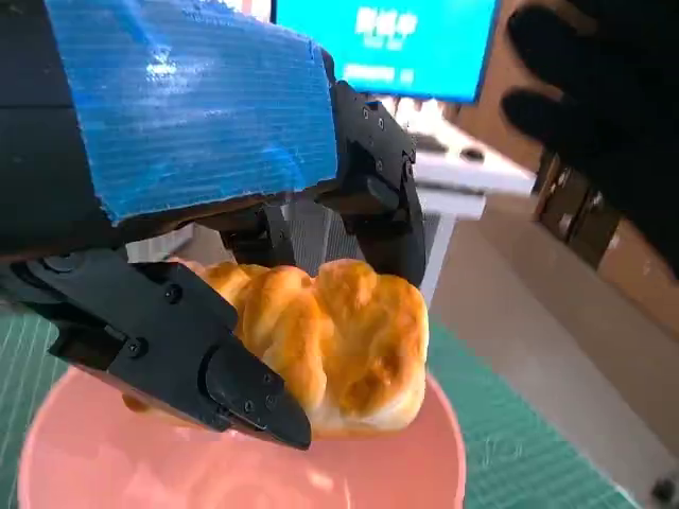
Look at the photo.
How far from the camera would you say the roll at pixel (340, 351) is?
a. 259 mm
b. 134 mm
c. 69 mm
b.

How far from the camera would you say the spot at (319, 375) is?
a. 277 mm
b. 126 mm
b.

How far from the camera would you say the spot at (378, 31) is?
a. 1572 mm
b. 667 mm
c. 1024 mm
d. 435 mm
c.

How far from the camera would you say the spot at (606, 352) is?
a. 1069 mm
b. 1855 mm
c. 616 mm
b.

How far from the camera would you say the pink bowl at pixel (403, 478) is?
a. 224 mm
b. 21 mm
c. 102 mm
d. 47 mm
a.

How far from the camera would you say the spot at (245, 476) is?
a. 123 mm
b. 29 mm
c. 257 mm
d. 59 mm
c.

